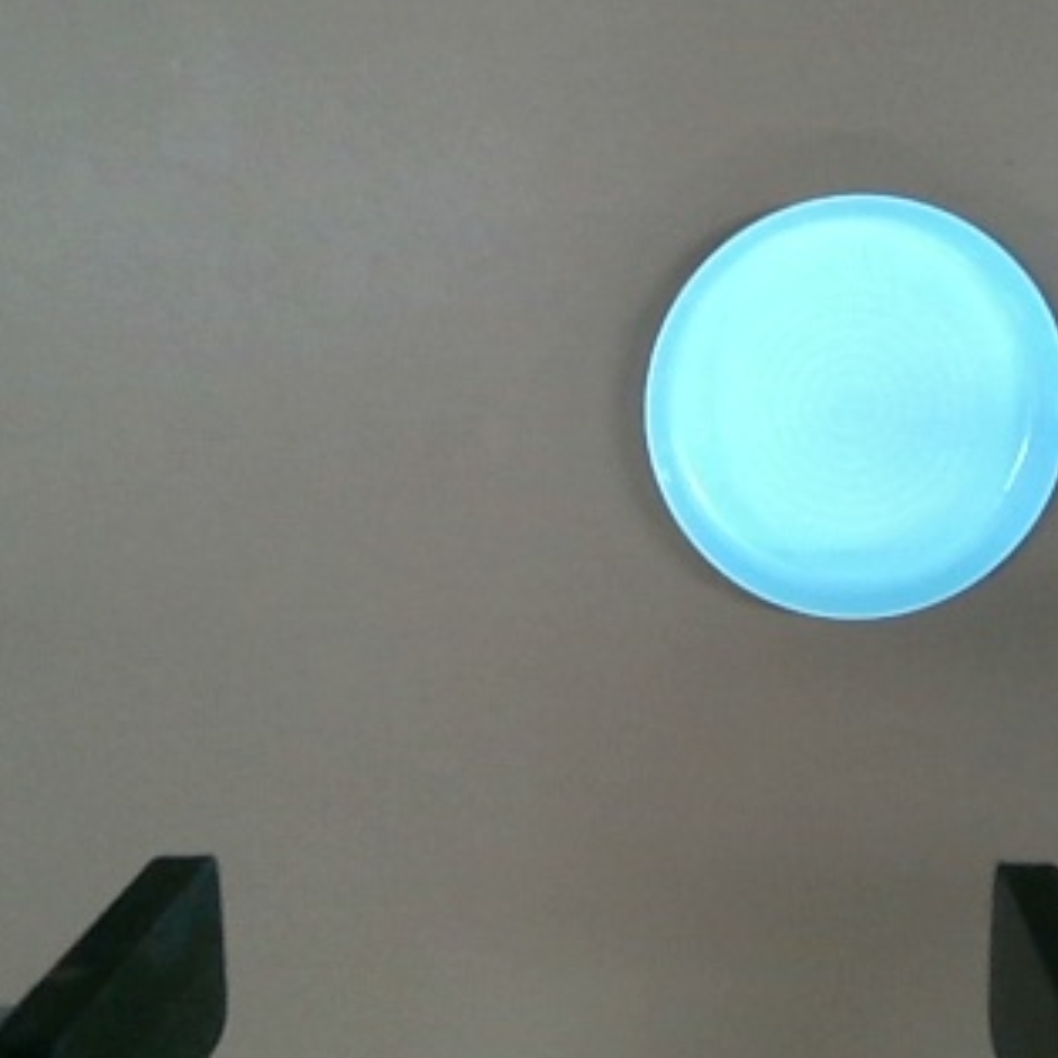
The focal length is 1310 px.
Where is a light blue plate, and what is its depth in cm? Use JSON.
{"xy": [860, 395], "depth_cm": 58.5}
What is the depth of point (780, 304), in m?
0.580
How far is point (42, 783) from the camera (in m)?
0.606
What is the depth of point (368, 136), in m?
0.575
